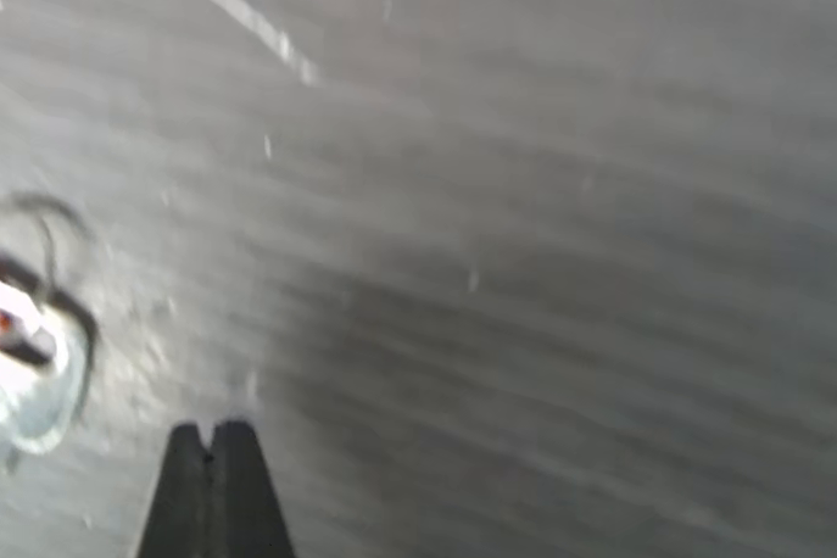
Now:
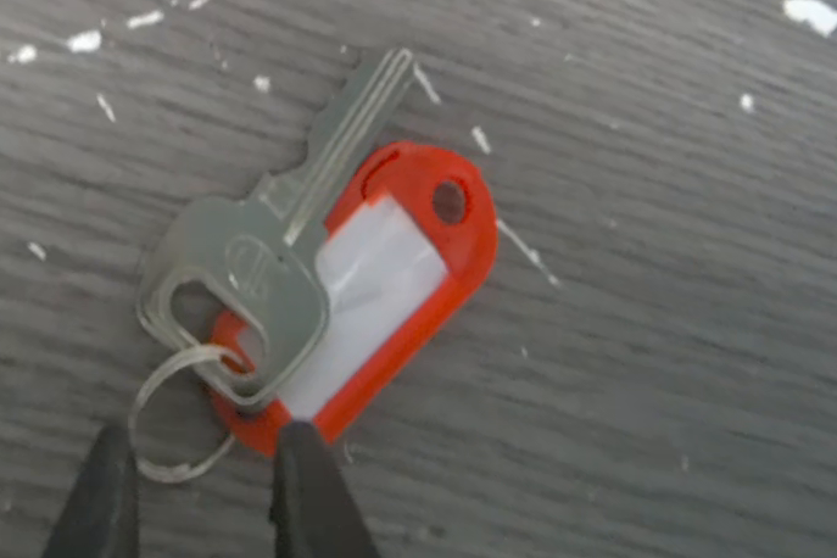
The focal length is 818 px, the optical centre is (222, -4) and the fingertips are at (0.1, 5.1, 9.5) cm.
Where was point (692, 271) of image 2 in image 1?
[493, 65]
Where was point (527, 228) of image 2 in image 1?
[278, 18]
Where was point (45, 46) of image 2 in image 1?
out of view
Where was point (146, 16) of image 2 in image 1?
out of view
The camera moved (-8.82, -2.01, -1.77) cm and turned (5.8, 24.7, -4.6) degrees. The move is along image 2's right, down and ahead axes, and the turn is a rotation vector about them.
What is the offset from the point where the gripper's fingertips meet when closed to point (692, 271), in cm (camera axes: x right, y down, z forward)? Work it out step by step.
In image 1: (493, 65)
Lens distortion: small
Corrected for the turn = (493, 65) rotated by (-5.8, -24.7, 4.6) degrees = (122, 153)
Shift in x = 122 − 692 = -570 px
Pixels from centre = 122 − 222 = -100 px
Depth = (focal length × move right − pixels from centre × move ahead) ÷ shift = (818 × (-8.82) − (-100) × (-1.77)) ÷ (-570) = (-7214.76 − 177) ÷ (-570) = -7391.76 ÷ (-570) = 13.0 cm
Right of the camera ≈ 7.5 cm
Down from the camera ≈ 4.1 cm
From the fingertips = (right, down, depth) − fingertips = (7.5, 4.1, 13.0) − (0.1, 5.1, 9.5) = (7.4, -1.0, 3.5) cm
Between the fingers? no
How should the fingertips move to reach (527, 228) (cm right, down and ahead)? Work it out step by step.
In image 1: (278, 18)
Lens distortion: small
Corrected for the turn = (278, 18) rotated by (-5.8, -24.7, 4.6) degrees = (-95, 97)
Shift in x = -95 − 527 = -622 px
Pixels from centre = -95 − 222 = -317 px
Depth = (focal length × move right − pixels from centre × move ahead) ÷ shift = (818 × (-8.82) − (-317) × (-1.77)) ÷ (-622) = (-7214.76 − 561.09) ÷ (-622) = -7775.85 ÷ (-622) = 12.5 cm
Right of the camera ≈ 4.7 cm
Down from the camera ≈ 3.3 cm
From the fingertips = (right, down, depth) − fingertips = (4.7, 3.3, 12.5) − (0.1, 5.1, 9.5) = (4.6, -1.8, 3.0) cm
Between the fingers? no
